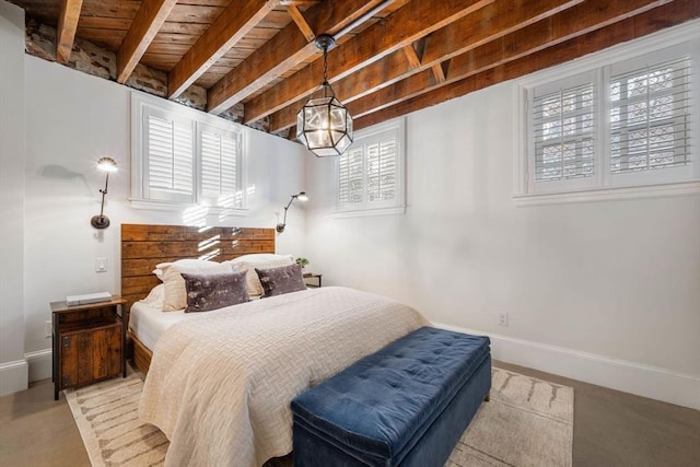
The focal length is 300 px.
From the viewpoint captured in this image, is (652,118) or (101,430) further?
(652,118)

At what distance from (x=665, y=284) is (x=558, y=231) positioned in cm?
79

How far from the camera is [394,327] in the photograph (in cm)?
232

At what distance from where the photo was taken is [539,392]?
7.91 ft

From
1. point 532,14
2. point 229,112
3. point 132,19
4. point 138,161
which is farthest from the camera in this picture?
point 229,112

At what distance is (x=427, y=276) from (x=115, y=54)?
400 cm

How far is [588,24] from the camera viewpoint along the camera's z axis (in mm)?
2221

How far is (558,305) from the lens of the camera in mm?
2744

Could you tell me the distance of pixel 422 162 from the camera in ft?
11.9

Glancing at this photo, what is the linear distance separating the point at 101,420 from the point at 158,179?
221 cm

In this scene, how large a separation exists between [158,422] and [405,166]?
3325 mm

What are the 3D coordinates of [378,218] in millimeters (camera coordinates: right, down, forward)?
(384, -203, 4012)

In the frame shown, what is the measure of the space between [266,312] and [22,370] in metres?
2.03

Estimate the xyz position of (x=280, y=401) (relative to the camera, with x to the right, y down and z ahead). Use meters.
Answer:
(-0.34, 0.82, 1.48)

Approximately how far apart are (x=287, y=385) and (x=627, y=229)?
9.31 feet

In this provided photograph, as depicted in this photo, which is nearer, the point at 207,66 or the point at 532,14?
the point at 532,14

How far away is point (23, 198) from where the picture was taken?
96.4 inches

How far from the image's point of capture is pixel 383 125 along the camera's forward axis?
3967 mm

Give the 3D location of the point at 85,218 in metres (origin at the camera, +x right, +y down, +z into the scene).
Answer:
(-2.43, -0.14, 2.79)

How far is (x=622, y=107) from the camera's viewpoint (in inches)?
97.7

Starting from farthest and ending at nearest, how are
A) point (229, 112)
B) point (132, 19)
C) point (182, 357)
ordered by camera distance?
1. point (229, 112)
2. point (132, 19)
3. point (182, 357)

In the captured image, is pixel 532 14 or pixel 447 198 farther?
pixel 447 198

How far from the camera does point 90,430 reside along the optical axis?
1.92 metres
